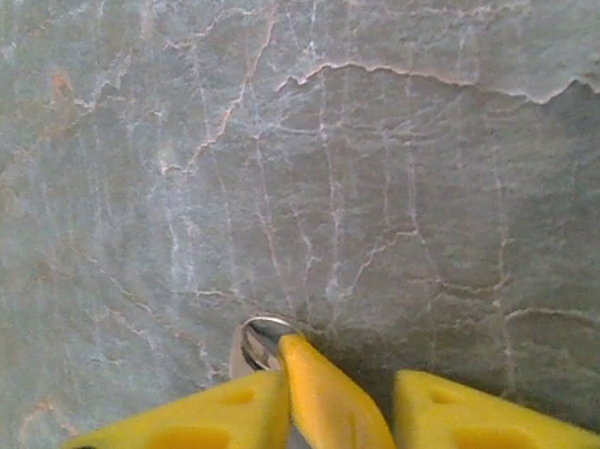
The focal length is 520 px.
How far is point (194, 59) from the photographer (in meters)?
0.130

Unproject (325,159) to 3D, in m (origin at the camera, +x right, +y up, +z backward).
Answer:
(0.005, 0.013, -0.102)

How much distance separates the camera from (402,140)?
8.8cm

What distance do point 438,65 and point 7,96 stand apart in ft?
0.753

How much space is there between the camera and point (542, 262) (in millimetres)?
73

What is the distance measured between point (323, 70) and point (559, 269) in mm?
56

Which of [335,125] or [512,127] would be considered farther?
[335,125]

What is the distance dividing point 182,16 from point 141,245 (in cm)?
7.1

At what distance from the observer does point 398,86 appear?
0.283 feet

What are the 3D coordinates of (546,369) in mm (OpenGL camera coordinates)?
(37, -22, -75)

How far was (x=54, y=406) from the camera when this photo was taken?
252mm

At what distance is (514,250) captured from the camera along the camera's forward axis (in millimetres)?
76

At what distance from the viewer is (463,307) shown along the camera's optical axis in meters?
0.084

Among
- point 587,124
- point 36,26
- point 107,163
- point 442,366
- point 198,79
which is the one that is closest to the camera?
point 587,124

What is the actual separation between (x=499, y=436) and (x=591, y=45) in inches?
2.14

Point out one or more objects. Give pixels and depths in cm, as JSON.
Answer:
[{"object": "yellow-headed key", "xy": [330, 416], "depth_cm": 9.5}]

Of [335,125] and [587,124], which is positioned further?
[335,125]

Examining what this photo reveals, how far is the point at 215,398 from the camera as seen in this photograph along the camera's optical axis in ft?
0.266
